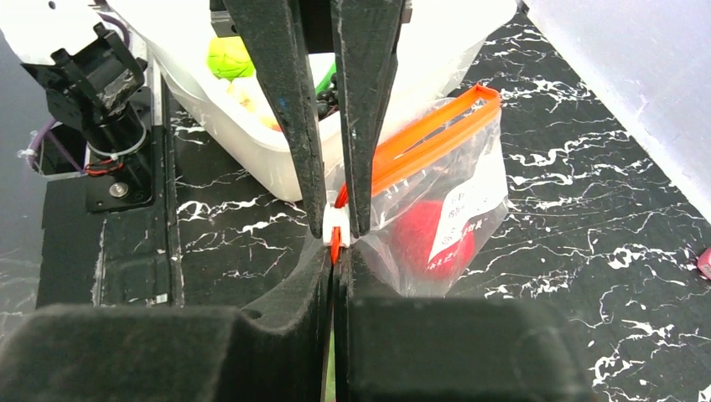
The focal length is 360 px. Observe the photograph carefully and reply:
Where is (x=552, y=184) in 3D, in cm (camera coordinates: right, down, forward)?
(27.7, -2.8, 51.1)

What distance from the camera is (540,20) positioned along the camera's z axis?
74.3 centimetres

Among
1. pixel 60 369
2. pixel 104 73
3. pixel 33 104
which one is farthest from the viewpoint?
pixel 33 104

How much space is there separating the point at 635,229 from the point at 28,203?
0.747 metres

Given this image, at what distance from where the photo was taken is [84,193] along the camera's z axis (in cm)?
41.1

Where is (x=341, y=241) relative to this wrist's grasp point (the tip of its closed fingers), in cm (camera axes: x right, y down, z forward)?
(0.3, -0.5, -2.7)

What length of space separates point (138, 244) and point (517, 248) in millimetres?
439

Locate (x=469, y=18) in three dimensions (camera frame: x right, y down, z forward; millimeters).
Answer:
(164, -268, 520)

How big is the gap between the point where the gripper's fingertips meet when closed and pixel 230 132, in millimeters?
274

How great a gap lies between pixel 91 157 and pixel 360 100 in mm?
457

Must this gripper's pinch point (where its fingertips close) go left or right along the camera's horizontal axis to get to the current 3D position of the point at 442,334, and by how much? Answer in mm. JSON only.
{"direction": "right", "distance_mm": 16}

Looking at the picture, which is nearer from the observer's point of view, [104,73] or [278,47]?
[278,47]

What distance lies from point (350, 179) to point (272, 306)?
51mm

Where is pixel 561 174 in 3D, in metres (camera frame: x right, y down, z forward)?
(0.298, -0.044, 0.524)

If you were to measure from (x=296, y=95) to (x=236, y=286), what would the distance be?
12.51 inches

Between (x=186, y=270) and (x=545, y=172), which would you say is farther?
(x=545, y=172)

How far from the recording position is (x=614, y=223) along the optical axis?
489 mm

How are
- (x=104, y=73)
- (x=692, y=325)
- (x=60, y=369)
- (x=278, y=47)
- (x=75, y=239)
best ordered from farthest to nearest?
(x=692, y=325) > (x=75, y=239) > (x=104, y=73) > (x=278, y=47) > (x=60, y=369)

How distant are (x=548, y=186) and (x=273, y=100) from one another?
1.643 ft

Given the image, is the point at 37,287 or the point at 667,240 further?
the point at 667,240

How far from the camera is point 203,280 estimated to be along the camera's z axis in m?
0.377

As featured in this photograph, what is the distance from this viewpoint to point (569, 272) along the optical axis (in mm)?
439

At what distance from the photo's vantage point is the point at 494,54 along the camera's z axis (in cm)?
66.3

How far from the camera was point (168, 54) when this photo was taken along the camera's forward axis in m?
0.348

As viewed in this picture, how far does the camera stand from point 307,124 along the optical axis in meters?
0.109

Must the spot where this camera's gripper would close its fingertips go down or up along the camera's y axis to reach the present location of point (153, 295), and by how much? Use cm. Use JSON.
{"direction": "down", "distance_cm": 7.4}

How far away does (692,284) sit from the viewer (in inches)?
17.86
